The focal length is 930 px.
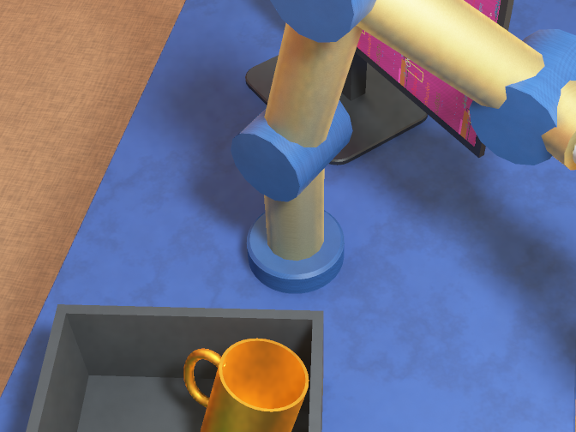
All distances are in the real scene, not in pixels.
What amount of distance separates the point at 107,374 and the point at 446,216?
17.27 inches

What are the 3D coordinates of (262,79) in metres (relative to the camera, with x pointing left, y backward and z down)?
(0.035, -1.275, -0.187)

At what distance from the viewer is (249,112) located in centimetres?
124.7

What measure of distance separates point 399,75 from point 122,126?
1.462 meters

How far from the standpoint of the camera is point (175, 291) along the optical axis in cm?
106.0

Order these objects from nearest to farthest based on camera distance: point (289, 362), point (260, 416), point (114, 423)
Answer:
1. point (260, 416)
2. point (289, 362)
3. point (114, 423)

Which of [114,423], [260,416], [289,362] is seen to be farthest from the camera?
[114,423]

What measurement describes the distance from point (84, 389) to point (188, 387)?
0.139 metres

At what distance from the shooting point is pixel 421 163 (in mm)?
1179

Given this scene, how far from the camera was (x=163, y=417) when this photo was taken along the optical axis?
0.955 metres

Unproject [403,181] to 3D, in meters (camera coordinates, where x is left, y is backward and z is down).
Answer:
(-0.144, -1.160, -0.043)

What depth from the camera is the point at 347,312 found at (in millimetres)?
1036

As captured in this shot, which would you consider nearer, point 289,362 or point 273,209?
point 289,362

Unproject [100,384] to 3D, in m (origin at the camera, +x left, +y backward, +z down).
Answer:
(0.198, -0.982, 0.178)

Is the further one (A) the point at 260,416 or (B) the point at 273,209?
(B) the point at 273,209

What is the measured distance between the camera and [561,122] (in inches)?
30.85

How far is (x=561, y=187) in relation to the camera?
114.6 cm

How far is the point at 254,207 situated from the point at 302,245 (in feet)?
0.448

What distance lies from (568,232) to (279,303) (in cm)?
35.4

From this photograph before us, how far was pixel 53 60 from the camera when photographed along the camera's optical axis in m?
2.616

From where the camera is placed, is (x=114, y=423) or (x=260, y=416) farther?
(x=114, y=423)

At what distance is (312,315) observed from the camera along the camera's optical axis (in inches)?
35.08

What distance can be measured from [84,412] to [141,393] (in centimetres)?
6.2
